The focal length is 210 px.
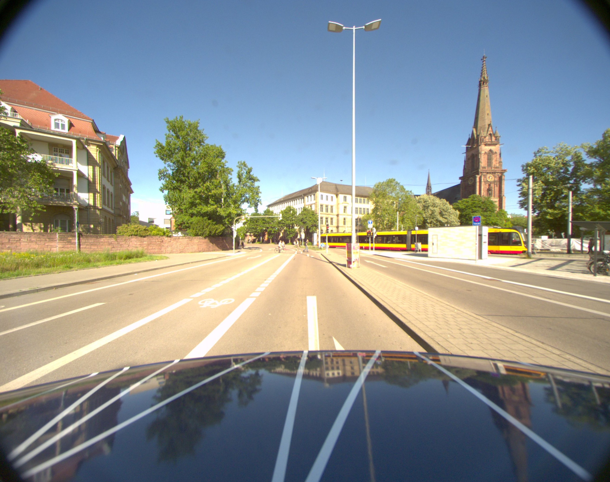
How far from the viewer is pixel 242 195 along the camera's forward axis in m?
35.0

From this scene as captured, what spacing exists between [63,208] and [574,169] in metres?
84.0

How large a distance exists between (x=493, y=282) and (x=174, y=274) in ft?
51.0

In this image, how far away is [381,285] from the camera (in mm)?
7209

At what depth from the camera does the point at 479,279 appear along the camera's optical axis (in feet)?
31.7

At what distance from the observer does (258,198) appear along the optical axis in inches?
1375

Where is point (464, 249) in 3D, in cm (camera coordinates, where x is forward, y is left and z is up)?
(1771, -1312, -51)

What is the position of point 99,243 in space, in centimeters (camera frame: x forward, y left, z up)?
(2120, 2048, -2)

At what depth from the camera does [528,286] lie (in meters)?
8.20

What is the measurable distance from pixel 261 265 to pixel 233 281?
603 cm

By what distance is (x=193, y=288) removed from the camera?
26.4ft

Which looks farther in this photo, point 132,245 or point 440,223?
point 440,223

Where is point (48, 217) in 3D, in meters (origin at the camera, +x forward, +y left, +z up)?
(27.31, 32.90, 3.26)

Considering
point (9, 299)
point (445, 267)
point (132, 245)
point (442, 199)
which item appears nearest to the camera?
point (9, 299)

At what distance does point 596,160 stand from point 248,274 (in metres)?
63.9

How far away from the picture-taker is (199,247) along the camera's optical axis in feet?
99.4

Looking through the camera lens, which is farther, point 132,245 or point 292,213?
point 292,213

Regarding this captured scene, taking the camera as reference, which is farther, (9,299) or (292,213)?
(292,213)

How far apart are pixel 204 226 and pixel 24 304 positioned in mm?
25390

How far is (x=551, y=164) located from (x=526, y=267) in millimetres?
44995

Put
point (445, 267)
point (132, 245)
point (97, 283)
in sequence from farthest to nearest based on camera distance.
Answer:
1. point (132, 245)
2. point (445, 267)
3. point (97, 283)

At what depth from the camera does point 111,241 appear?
21883 mm

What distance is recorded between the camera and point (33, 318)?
516 cm
